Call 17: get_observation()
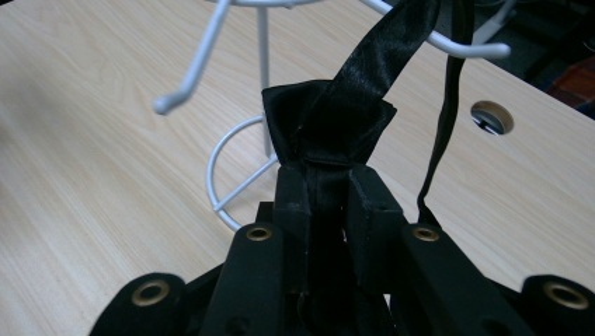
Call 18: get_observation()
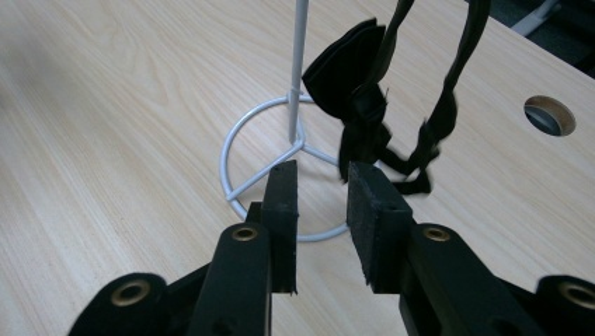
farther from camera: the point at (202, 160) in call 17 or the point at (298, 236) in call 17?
The point at (202, 160) in call 17

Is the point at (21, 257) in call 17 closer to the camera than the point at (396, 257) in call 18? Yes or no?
No

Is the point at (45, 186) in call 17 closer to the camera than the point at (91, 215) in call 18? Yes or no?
No

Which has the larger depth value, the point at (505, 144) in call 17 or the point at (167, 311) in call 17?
The point at (505, 144) in call 17

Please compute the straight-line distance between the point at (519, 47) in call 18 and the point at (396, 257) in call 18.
Approximately 15.1 inches

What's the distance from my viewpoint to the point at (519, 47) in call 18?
Approximately 13.4 inches

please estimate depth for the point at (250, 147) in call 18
Approximately 10.6 inches

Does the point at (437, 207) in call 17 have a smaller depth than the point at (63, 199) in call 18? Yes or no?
No

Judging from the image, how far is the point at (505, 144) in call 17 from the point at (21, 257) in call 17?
Approximately 18.6 inches

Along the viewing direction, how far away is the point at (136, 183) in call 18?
Approximately 9.8 inches

